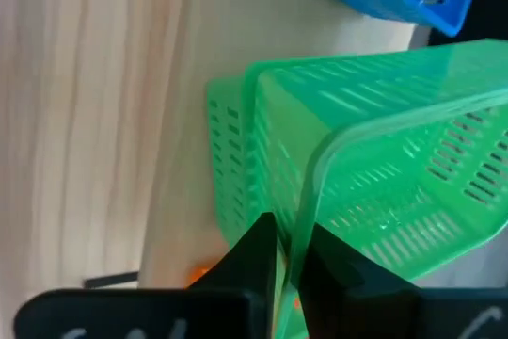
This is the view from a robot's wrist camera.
<question>Is it false that the green basket @ (420,160) sits left of the photo's centre?</question>
<answer>Yes.</answer>
<question>Suppose someone pokes the blue basket @ (415,14) so it slides left in the picture; does it go away from the centre or toward the centre of the frame?</question>
<answer>Toward the centre.</answer>
<question>If air were blown at the green basket @ (420,160) from the photo's middle outward, which way would the green basket @ (420,160) be pushed, right or left?</question>
<answer>Right.</answer>
